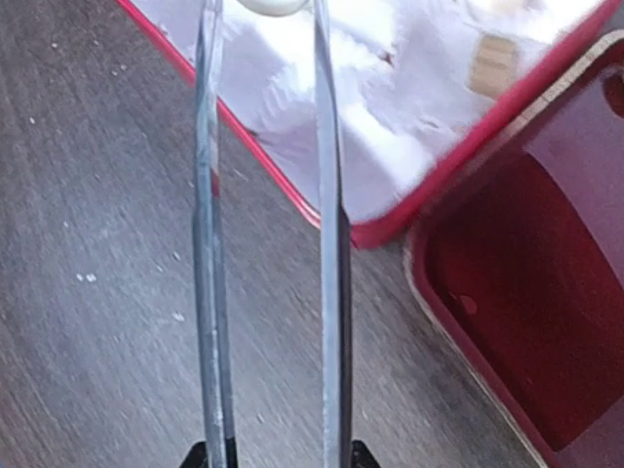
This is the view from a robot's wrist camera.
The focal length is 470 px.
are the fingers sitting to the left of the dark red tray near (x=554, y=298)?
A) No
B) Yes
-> B
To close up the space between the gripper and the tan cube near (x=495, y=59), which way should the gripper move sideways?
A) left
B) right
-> B
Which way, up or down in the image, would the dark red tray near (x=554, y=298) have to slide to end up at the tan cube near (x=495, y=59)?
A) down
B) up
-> B
